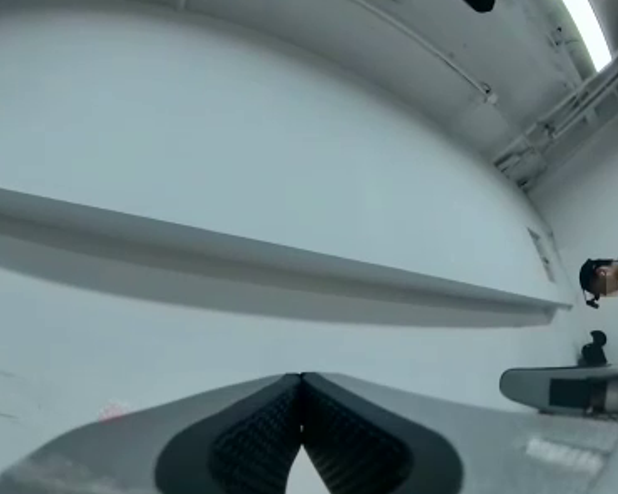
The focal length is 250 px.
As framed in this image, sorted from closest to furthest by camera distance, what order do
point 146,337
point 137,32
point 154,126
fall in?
1. point 146,337
2. point 154,126
3. point 137,32

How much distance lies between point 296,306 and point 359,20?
174.8 cm

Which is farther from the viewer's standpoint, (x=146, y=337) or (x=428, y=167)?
(x=428, y=167)

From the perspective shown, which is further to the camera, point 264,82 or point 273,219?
point 264,82

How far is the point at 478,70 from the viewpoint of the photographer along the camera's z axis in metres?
1.630

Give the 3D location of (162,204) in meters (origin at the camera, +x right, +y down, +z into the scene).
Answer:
(-0.342, -0.100, 0.530)

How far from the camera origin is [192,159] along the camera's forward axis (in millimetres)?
628

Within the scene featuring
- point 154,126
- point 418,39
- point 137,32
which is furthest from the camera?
point 418,39

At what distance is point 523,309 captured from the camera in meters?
1.482

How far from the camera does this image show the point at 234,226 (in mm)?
594

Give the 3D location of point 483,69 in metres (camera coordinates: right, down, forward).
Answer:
(1.475, -1.462, 1.611)

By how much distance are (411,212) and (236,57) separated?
1077 millimetres

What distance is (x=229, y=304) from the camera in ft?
2.167

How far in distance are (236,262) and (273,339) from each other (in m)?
0.244

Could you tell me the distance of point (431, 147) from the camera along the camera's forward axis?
149.3 cm

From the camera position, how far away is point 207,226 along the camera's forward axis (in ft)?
1.843

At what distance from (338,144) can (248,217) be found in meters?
0.567

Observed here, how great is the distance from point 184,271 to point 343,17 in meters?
1.734

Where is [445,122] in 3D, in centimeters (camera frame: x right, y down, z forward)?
(118.9, -106.7, 192.0)

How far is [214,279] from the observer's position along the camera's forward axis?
66.9 cm

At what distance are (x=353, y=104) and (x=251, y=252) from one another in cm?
106.8

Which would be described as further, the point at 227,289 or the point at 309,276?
the point at 309,276

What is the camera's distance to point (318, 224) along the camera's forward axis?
722 mm
